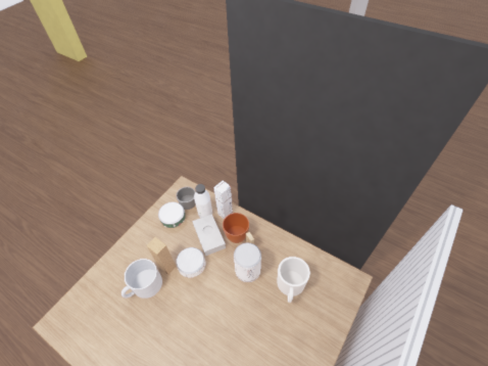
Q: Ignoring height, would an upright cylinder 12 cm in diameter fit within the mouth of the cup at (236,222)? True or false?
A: false
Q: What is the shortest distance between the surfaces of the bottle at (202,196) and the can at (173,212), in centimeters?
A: 4
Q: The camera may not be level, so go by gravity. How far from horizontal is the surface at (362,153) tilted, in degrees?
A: 90
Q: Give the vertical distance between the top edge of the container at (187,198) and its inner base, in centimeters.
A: 4
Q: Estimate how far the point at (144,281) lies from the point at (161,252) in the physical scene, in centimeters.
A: 15
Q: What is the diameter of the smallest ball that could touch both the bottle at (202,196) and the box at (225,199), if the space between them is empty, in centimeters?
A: 2
